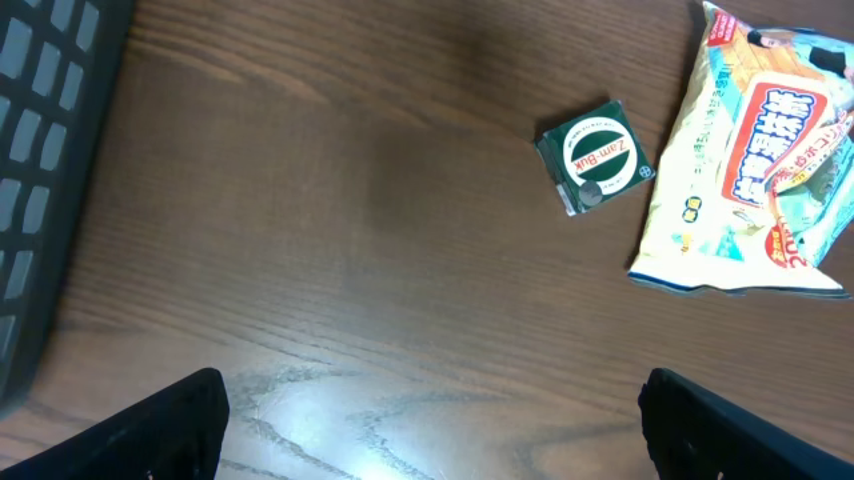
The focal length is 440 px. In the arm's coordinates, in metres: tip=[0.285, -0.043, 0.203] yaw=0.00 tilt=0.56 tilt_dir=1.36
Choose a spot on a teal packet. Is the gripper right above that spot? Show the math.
Teal packet: at (591, 152)
Going straight down, the gripper lands at: (388, 316)
Gap right in the picture ≈ 0.138 m
Gap up in the picture ≈ 0.117 m
Picture right, in the arm's axes = (cos(yaw), sin(yaw)) = (cos(0.00), sin(0.00)) = (1.000, 0.000)
Picture up, in the arm's axes = (-sin(yaw), cos(yaw)) = (0.000, 1.000)
Move = gap right * picture right + gap up * picture up = 0.138 * (1.000, 0.000) + 0.117 * (0.000, 1.000) = (0.138, 0.117) m
Target = tip + move = (0.285, -0.043) + (0.138, 0.117) = (0.423, 0.074) m
Length of the move = sqrt(0.138^2 + 0.117^2) = 0.181 m
Lined up (within 0.02 m)? 0.181 >= 0.02, so no
